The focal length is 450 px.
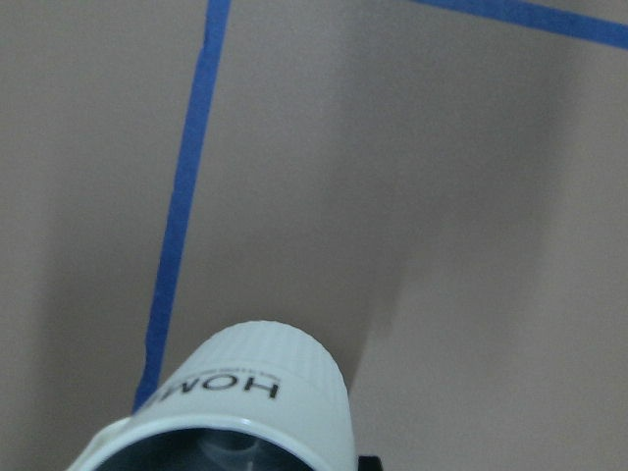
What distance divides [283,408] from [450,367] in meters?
0.124

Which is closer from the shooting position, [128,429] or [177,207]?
[128,429]

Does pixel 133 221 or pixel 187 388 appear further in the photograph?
pixel 133 221

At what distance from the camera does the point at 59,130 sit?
210mm

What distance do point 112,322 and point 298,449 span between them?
5.75 inches

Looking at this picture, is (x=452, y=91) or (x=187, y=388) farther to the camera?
(x=452, y=91)

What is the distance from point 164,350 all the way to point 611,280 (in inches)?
8.39

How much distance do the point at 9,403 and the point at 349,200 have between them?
0.195 metres

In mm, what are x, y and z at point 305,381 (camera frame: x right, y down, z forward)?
(-3, 44, 137)

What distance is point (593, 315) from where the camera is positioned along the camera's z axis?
0.211m

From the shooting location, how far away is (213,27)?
8.03 inches

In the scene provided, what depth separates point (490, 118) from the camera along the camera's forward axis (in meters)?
0.204

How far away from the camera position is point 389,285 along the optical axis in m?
0.213

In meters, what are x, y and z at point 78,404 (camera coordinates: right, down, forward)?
(-0.116, 0.084, 0.222)

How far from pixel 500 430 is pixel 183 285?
6.59 inches

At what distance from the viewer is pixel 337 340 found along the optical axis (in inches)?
8.51

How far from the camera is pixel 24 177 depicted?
213mm

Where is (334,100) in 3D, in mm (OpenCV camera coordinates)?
(9, -61, 206)

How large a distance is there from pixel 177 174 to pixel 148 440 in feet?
0.391

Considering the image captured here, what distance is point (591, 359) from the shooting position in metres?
0.213

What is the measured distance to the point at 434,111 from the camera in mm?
205
